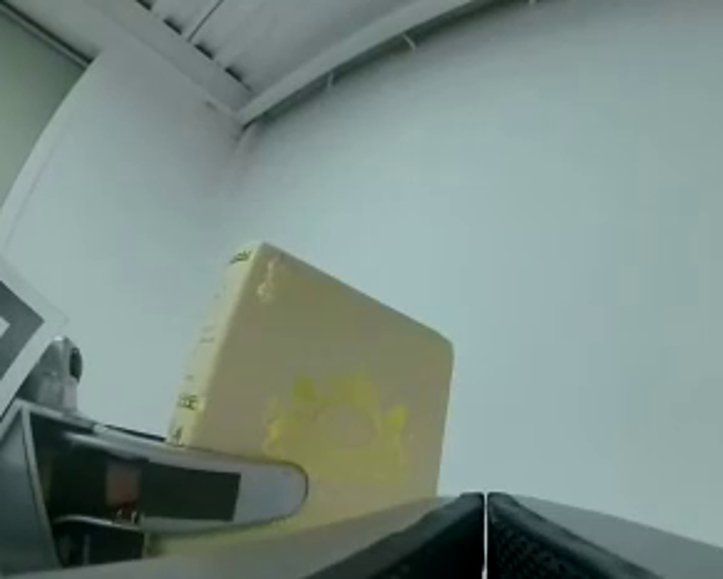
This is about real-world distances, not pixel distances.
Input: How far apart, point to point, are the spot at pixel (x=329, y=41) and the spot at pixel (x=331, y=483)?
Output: Approximately 2074 mm
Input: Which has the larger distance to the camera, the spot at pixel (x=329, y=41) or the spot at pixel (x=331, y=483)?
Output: The spot at pixel (x=329, y=41)
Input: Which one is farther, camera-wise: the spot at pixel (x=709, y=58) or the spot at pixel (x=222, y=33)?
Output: The spot at pixel (x=222, y=33)
